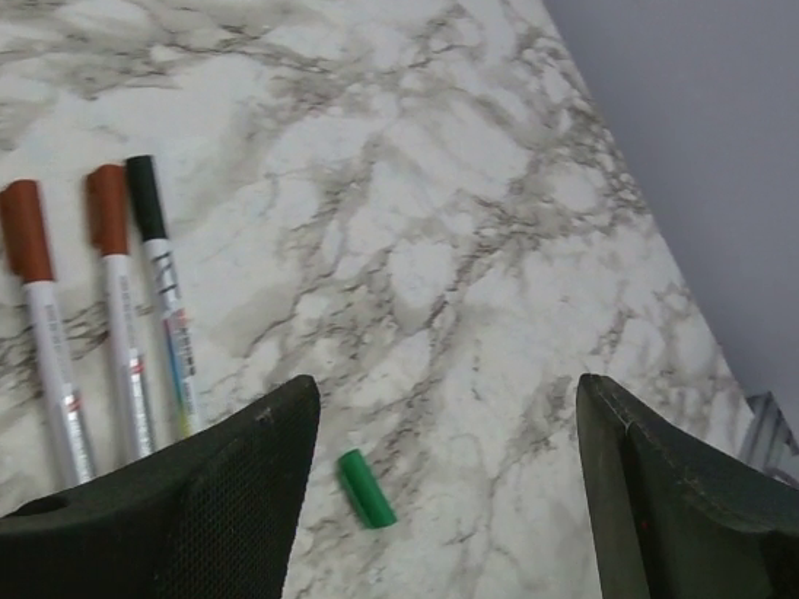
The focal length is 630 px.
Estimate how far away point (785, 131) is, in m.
0.649
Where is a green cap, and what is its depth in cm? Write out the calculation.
Position in the image: (371, 506)
Endpoints: (344, 454), (382, 526)
Size in pixels = √((382 − 344)² + (526 − 454)²) = 81 px
Actual size ≈ 4.0 cm
Distance = focal length × actual size / size in pixels = 630 × 4.0 / 81 = 31.1 cm
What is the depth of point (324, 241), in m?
0.353
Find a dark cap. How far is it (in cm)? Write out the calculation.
Position in the image: (139, 166)
Endpoints: (136, 156), (152, 239)
Size in pixels = √((152 − 136)² + (239 − 156)²) = 85 px
Actual size ≈ 3.8 cm
Distance = focal length × actual size / size in pixels = 630 × 3.8 / 85 = 28.2 cm
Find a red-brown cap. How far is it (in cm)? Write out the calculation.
Position in the image: (24, 229)
Endpoints: (15, 180), (32, 281)
Size in pixels = √((32 − 15)² + (281 − 180)²) = 102 px
Actual size ≈ 4.0 cm
Distance = focal length × actual size / size in pixels = 630 × 4.0 / 102 = 24.7 cm
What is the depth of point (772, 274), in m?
0.713
